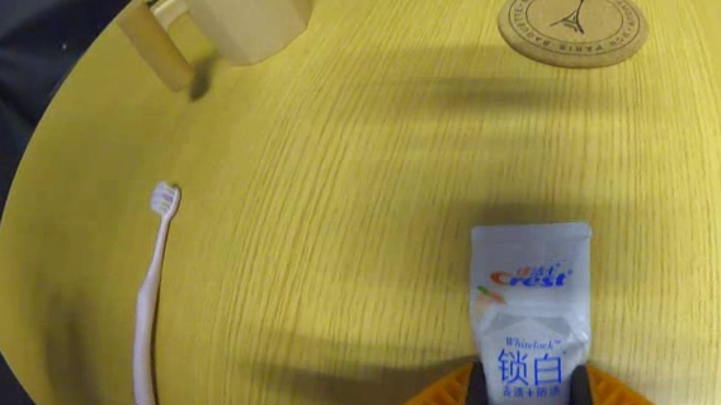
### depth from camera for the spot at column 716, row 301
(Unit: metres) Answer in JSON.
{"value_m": 0.116}

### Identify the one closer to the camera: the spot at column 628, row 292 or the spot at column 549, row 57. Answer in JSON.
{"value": "spot at column 628, row 292"}

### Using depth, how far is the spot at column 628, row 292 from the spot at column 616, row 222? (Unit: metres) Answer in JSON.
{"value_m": 0.036}

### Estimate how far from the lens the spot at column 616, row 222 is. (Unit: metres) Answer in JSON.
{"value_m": 0.149}

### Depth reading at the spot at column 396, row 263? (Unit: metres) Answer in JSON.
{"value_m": 0.179}

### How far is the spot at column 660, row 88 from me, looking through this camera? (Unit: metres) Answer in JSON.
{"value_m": 0.168}

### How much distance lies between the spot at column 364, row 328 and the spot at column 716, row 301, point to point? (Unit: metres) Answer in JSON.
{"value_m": 0.153}

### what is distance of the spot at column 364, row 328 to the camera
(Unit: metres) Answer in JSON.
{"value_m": 0.172}

